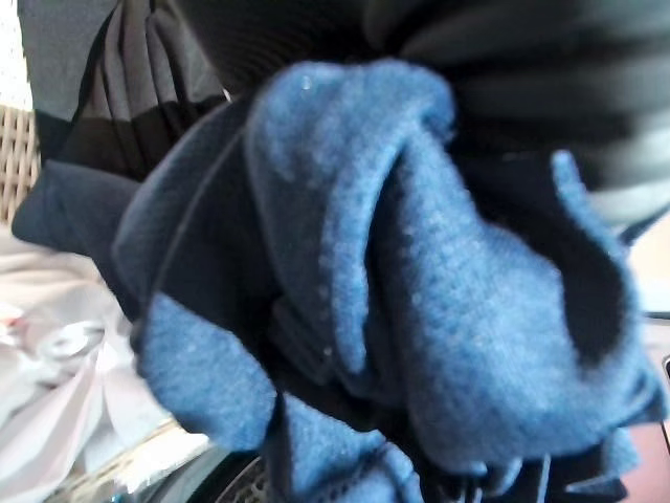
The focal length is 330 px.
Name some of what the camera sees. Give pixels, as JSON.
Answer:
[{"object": "blue cloth", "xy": [419, 313]}]

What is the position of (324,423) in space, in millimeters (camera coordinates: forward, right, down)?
(65, -4, 30)

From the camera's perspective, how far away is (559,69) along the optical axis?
0.048 metres

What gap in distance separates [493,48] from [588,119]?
0.063ft

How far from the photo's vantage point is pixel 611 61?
1.78 inches

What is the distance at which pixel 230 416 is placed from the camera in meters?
0.063

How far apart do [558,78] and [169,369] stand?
0.079m

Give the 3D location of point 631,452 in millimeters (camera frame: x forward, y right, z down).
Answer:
(76, 68, 43)

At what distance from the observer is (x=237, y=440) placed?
6.4 cm

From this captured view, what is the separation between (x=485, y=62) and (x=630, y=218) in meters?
0.043

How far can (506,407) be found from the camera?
0.170ft

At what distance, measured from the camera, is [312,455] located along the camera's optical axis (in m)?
0.064

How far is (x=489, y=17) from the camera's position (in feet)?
0.151

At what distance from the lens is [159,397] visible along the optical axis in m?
0.059
